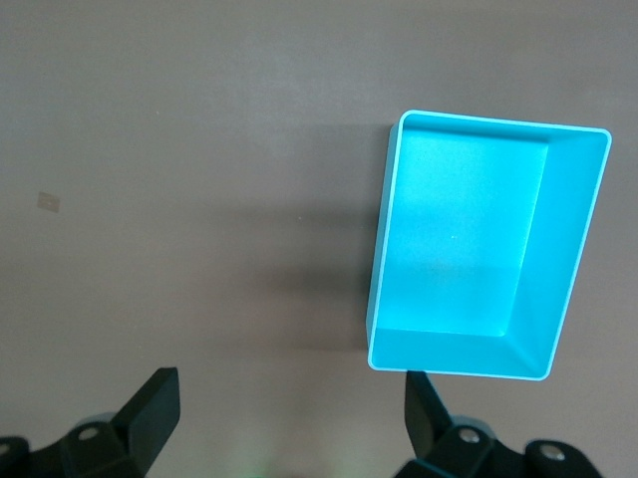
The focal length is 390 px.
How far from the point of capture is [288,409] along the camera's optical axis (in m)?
0.620

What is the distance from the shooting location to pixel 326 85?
504 mm

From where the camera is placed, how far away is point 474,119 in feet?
1.375

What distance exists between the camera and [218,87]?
0.502 metres

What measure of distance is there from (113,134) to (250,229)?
0.222m

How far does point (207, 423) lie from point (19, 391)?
300 millimetres

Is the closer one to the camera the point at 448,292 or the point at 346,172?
the point at 346,172

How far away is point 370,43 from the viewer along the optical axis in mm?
492

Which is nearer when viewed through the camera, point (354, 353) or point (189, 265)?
point (189, 265)

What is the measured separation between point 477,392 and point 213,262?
0.463 metres

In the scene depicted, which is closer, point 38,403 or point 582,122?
point 582,122

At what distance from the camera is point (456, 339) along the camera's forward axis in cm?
57.6

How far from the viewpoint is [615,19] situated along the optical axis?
48.9 centimetres

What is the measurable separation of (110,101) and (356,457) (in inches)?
26.00

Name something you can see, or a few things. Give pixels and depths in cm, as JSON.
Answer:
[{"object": "cyan bin", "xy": [460, 239], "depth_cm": 55.5}]

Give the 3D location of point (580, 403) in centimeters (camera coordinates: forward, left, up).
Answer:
(62.5, -42.4, -26.7)

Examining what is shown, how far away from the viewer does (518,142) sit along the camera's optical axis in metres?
0.522

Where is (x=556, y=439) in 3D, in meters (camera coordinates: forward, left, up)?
(0.639, -0.394, -0.334)
